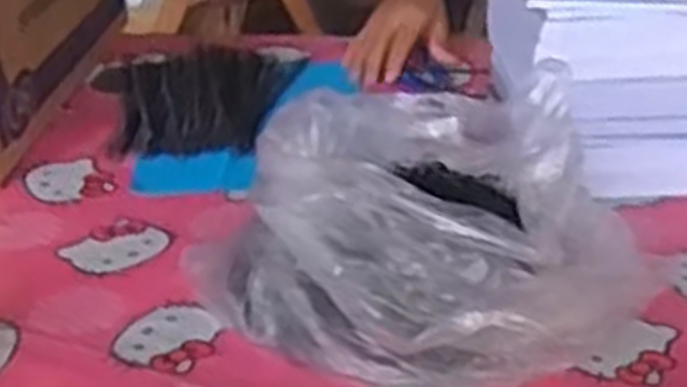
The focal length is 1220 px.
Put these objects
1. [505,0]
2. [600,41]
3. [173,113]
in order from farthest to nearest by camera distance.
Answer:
[173,113]
[505,0]
[600,41]

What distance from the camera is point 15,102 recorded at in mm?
1130

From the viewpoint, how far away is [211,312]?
90.7 centimetres

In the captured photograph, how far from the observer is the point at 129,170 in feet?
3.689

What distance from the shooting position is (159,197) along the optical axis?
1.087m

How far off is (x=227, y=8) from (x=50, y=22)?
152.0 cm

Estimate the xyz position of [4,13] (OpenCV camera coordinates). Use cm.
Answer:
(-30.4, -16.2, 111.6)

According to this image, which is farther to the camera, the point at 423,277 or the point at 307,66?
the point at 307,66

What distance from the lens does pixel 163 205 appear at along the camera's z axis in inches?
42.26

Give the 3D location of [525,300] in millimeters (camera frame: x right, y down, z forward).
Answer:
(112, 66, 751)

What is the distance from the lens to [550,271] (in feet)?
2.535

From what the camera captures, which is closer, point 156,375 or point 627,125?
point 156,375

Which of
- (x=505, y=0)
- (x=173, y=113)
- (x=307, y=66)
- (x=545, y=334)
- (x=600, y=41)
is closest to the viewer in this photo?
(x=545, y=334)

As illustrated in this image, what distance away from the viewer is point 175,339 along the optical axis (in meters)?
0.881

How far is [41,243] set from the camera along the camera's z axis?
3.347ft

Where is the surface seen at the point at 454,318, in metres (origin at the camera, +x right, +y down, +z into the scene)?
(0.066, 0.075, 0.731)

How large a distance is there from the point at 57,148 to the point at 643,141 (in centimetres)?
54.8

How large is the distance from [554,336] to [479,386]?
0.075 metres

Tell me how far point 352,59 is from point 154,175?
304 millimetres

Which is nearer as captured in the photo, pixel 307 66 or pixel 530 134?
pixel 530 134

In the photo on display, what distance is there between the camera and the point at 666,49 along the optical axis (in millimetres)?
967

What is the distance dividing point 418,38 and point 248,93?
21.1 cm

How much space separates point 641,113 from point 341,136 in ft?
0.857
